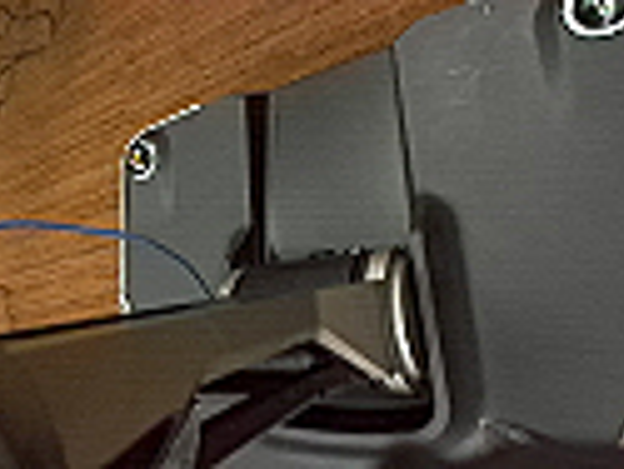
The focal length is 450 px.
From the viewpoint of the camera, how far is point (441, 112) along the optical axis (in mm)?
442

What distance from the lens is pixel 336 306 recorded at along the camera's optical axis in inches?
12.16

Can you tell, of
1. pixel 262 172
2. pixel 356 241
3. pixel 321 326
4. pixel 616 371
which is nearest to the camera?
pixel 321 326

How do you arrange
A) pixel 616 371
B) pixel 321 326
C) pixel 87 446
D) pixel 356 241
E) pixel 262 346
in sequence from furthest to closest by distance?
pixel 356 241 → pixel 616 371 → pixel 321 326 → pixel 262 346 → pixel 87 446

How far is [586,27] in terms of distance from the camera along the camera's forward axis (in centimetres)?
39.3

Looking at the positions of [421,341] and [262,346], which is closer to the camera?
[262,346]

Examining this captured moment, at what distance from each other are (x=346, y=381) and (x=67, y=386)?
21.7cm

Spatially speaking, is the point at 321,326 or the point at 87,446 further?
the point at 321,326

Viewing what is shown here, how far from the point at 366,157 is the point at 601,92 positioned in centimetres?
21.5

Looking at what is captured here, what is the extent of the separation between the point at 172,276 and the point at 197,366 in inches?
16.60

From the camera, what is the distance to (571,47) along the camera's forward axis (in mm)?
402

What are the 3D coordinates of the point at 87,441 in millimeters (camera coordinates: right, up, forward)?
(-64, -59, 123)

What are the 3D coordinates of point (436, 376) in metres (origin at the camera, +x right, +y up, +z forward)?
(0.101, -0.117, 0.378)

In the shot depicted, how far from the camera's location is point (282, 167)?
563 millimetres

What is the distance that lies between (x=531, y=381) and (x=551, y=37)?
296 mm

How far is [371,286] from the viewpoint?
1.136 ft

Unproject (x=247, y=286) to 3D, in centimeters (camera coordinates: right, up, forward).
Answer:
(-5.9, -4.7, 40.5)

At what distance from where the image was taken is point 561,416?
37.1 cm

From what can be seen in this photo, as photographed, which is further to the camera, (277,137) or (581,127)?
(277,137)

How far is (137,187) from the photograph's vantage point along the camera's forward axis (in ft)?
2.06

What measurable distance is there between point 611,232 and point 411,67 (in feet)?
0.76

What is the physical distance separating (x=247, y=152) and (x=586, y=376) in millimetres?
404

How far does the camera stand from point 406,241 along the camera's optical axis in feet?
1.50
